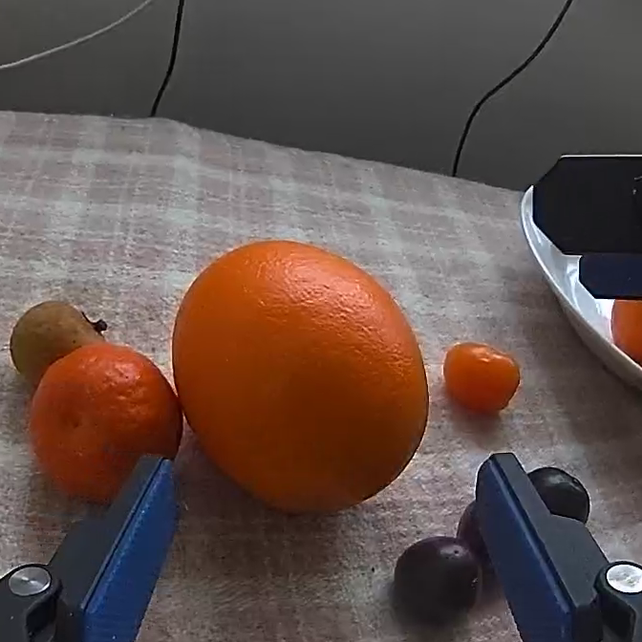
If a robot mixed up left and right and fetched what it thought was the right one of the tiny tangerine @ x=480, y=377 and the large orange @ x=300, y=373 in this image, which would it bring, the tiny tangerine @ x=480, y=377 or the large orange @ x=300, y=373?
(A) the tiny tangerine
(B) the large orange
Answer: (B) the large orange
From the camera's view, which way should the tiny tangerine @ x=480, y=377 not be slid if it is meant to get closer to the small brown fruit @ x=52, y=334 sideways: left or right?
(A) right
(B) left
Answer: (A) right
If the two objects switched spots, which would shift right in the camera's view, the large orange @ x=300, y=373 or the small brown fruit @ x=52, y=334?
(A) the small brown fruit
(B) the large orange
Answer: (A) the small brown fruit
